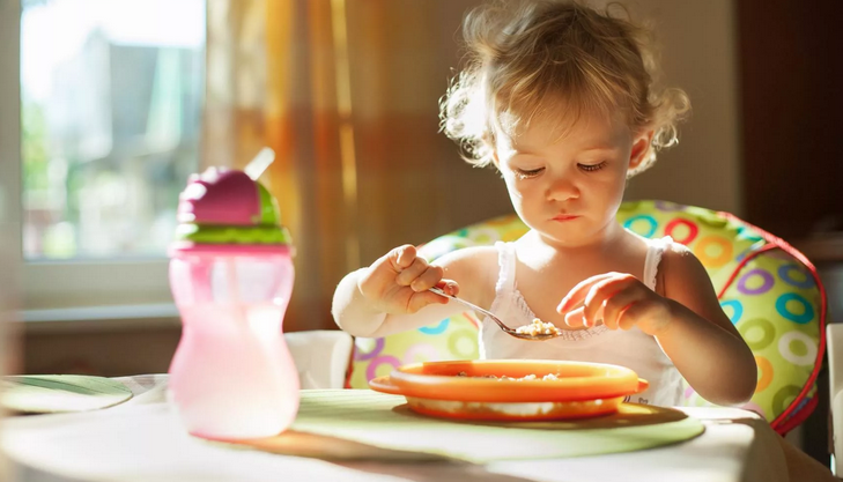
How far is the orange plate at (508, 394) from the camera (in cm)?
69.5
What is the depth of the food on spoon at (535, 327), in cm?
98.3
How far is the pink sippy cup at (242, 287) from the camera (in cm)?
59.6
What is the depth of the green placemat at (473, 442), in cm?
63.8
